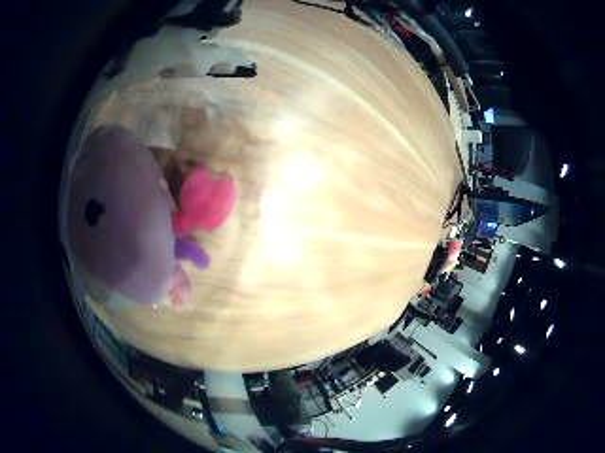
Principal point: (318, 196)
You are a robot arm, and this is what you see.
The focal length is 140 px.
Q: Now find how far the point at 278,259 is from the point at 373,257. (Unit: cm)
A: 14.7 cm
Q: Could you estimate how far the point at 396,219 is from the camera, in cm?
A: 21.1 cm
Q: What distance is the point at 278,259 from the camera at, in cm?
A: 13.5 cm
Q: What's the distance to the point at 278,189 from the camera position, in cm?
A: 12.1 cm
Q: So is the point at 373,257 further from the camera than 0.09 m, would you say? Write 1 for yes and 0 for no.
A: 1
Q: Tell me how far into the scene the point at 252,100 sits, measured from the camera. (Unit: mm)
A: 93 mm
